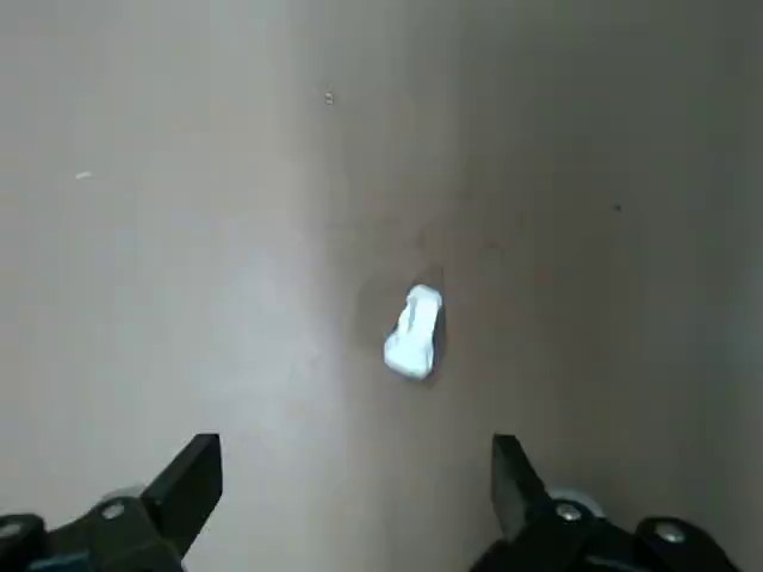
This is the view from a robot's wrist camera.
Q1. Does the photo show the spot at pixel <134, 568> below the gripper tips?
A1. Yes

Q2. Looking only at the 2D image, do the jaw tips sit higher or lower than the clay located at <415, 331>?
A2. Lower

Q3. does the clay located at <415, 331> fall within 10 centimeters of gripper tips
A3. No

